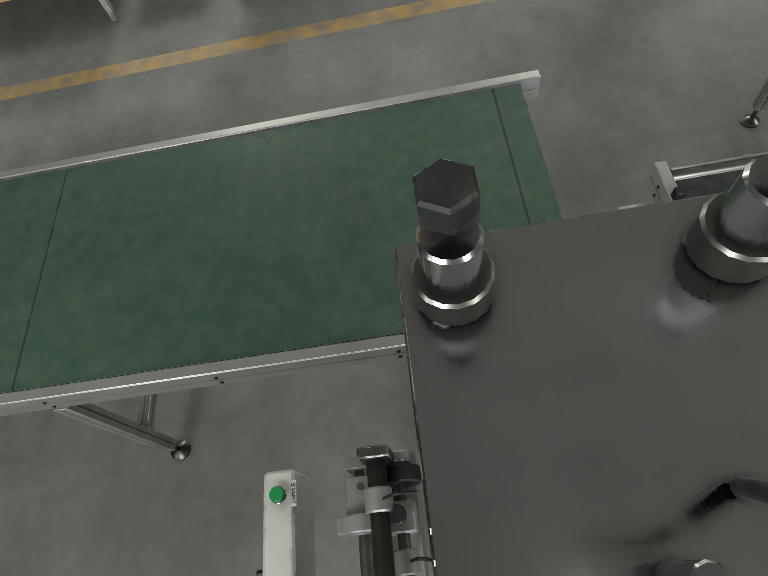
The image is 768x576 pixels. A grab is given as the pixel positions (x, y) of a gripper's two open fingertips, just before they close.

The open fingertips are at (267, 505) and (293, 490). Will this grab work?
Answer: Yes

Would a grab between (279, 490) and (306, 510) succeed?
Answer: No

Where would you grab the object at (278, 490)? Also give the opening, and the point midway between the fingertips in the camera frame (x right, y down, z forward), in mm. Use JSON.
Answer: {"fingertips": [[274, 508], [284, 481]], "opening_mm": 55, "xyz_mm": [-220, 435, 1108]}

